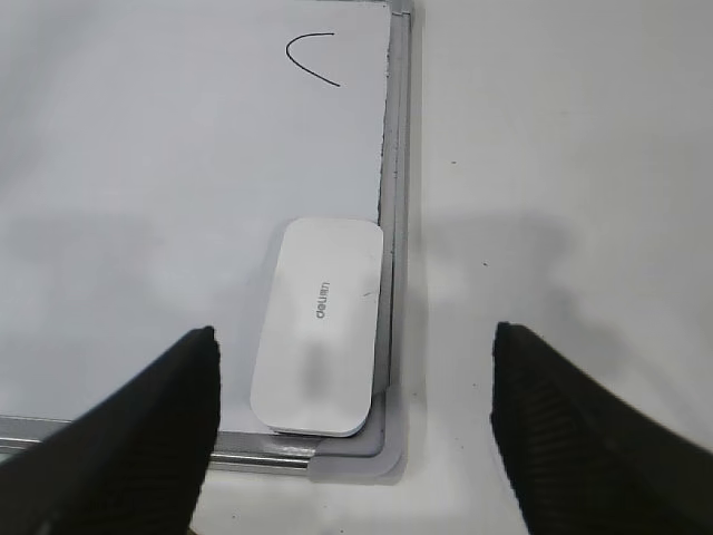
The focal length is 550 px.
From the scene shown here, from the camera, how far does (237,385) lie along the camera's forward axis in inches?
11.90

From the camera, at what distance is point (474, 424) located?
0.967 feet

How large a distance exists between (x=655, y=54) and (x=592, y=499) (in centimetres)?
48.6

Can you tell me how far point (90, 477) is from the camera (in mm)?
67

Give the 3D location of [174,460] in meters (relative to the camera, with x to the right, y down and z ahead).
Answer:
(-0.030, 0.035, 0.091)

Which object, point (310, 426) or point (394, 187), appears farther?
point (394, 187)

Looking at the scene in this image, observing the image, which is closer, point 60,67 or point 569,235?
point 569,235

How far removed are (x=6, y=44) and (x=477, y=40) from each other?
1.353 feet

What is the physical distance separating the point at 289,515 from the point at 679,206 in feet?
1.03

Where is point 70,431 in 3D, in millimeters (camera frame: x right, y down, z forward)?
(-40, 26, 76)

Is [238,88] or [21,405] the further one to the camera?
[238,88]

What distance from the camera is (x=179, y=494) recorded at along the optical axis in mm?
93

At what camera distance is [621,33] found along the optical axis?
1.575ft

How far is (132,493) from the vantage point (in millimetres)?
76

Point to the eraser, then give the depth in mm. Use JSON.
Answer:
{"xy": [316, 329], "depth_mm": 282}

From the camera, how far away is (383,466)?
0.867 feet

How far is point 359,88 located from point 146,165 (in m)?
0.17

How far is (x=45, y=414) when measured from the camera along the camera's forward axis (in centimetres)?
29.4
